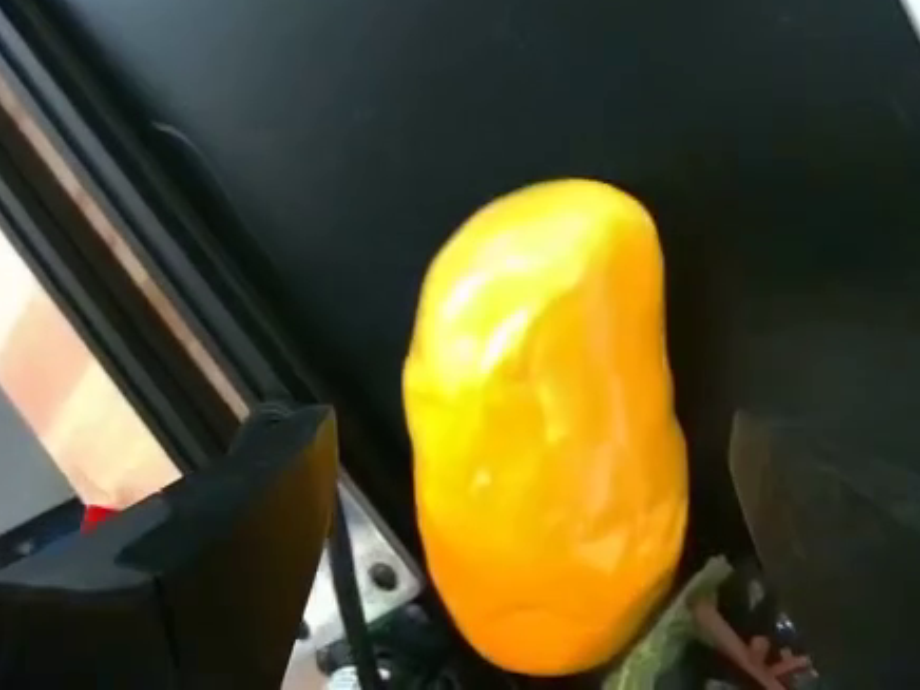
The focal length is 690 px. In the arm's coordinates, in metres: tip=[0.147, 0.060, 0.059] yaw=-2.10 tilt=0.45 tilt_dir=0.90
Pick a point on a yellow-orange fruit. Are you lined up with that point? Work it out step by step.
Yellow-orange fruit: pixel (547, 420)
Where the gripper would land: (584, 382)
Gap right in the picture ≈ -0.006 m
Gap up in the picture ≈ -0.008 m
Picture right, in the arm's axes = (cos(yaw), sin(yaw)) = (cos(-2.10), sin(-2.10)) = (-0.505, -0.863)
Picture up, in the arm's axes = (-sin(yaw), cos(yaw)) = (0.863, -0.505)
Move = gap right * picture right + gap up * picture up = -0.006 * (-0.505, -0.863) + (-0.008) * (0.863, -0.505) = (-0.004, 0.009) m
Target = tip + move = (0.147, 0.060) + (-0.004, 0.009) = (0.143, 0.069) m
Distance to move = sqrt((-0.004)^2 + 0.009^2) = 0.010 m
Lined up (within 0.02 m)? 0.010 < 0.02, so yes
